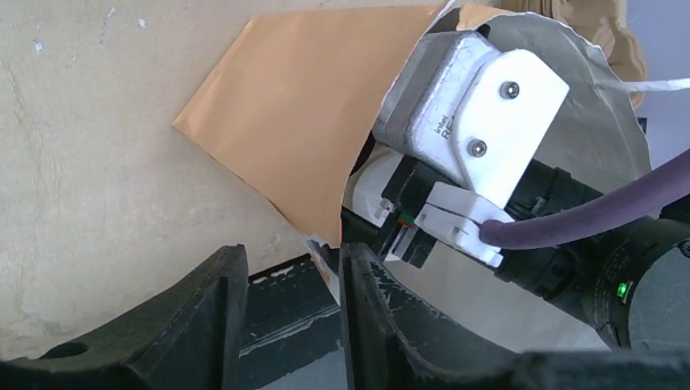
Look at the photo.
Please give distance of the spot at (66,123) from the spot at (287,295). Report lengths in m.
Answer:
0.247
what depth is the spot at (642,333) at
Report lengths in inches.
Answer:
5.8
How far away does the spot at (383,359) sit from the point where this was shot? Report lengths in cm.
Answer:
7.7
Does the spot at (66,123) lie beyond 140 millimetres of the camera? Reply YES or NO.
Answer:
YES
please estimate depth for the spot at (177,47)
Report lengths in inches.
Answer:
14.3
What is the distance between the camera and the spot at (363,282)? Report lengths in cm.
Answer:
11.0
